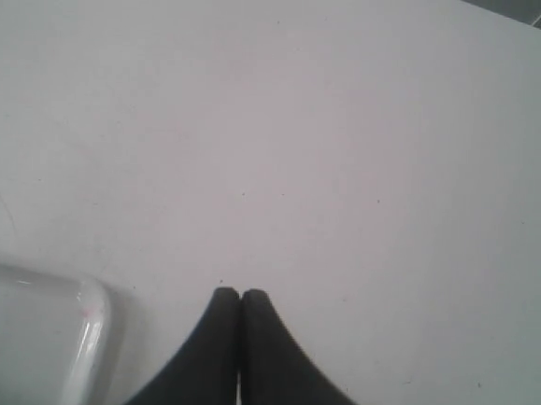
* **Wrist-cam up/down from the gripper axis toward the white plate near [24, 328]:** down
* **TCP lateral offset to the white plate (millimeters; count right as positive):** -137
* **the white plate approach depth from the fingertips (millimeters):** 153
